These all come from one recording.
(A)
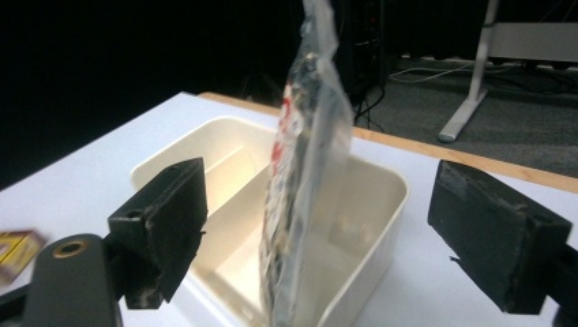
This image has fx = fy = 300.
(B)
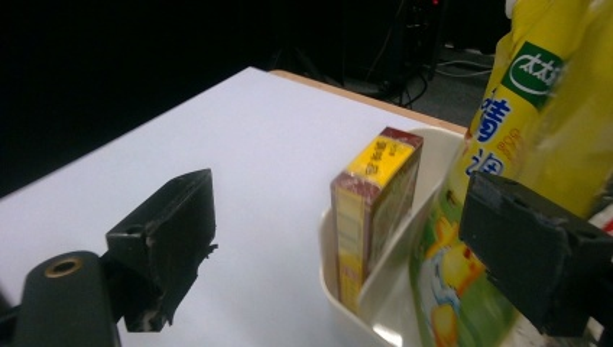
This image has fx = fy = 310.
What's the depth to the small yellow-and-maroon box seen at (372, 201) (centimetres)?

15.6 centimetres

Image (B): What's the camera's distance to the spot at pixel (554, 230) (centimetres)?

6.4 centimetres

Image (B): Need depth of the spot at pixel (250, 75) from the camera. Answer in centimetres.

51.5 centimetres

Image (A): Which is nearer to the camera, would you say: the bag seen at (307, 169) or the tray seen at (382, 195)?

The bag

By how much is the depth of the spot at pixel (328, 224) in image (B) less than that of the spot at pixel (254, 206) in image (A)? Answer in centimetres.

10.8 centimetres

